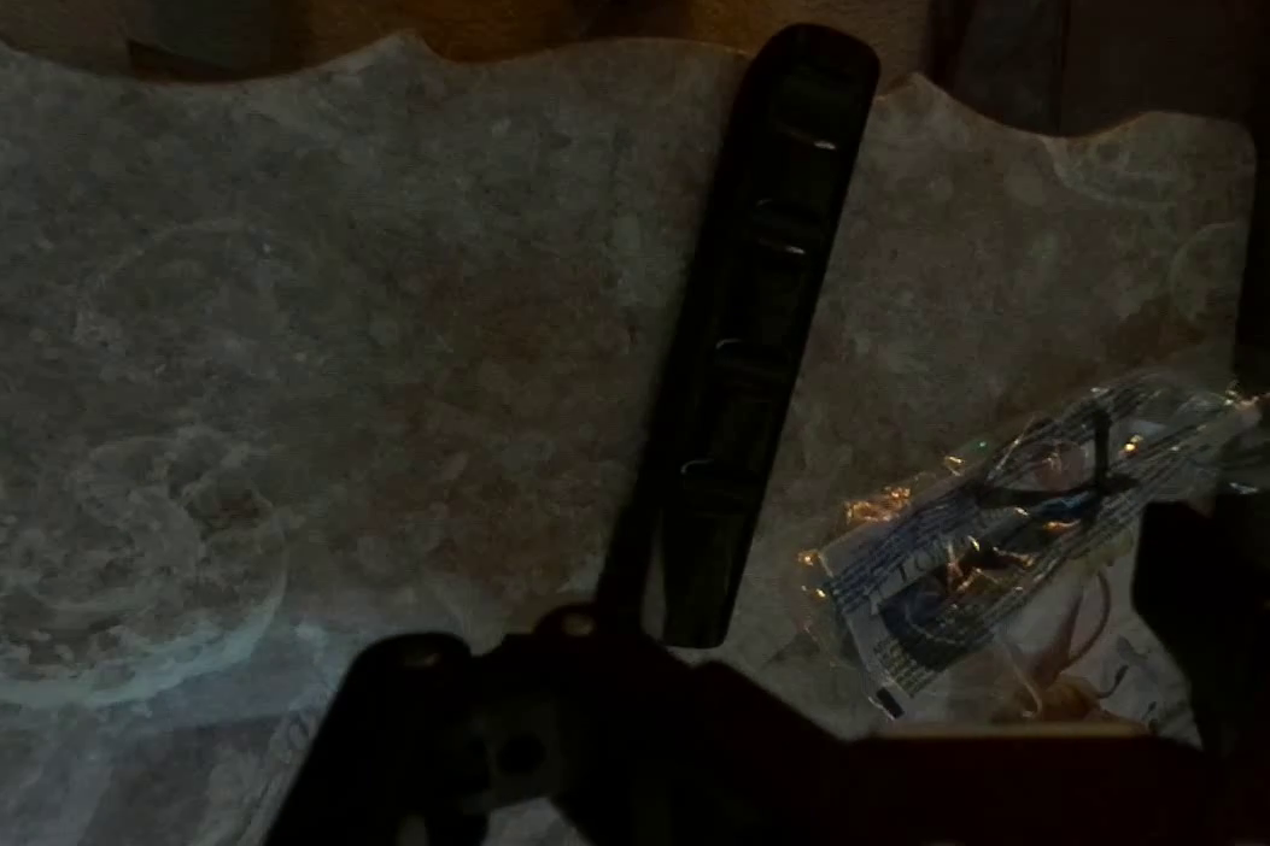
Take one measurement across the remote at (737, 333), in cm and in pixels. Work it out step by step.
Real size ≈ 4.7 cm
Edges: (678, 317), (804, 351)
Size in the image = √((804 - 678)² + (351 - 317)²) = 131 px
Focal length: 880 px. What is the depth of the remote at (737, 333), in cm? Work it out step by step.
Distance from the camera = focal length × real size / size in the image = 880 × 4.7 / 131 = 31.6 cm
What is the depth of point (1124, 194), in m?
0.382
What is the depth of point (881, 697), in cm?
32.7
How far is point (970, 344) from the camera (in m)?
0.372
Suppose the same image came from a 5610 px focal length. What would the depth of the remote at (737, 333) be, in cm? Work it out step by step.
Distance from the camera = focal length × real size / size in the image = 5610 × 4.7 / 131 = 201.3 cm
